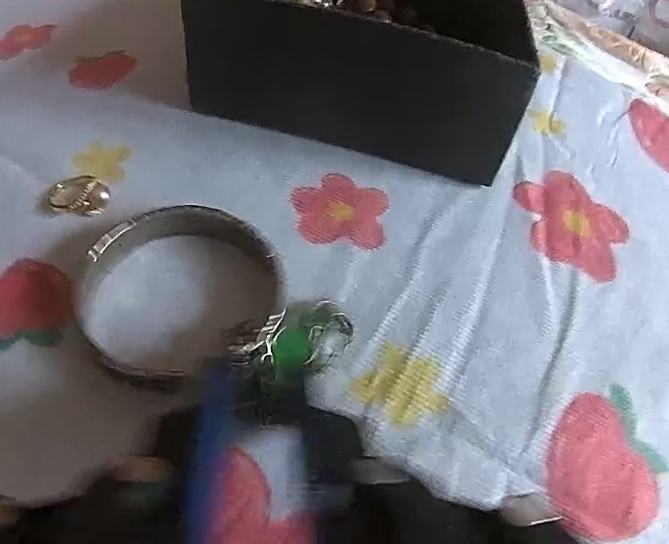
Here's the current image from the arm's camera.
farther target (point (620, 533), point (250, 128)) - Point (250, 128)
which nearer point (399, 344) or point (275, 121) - Point (399, 344)
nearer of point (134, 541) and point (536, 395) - Point (134, 541)
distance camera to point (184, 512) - 2.8 inches
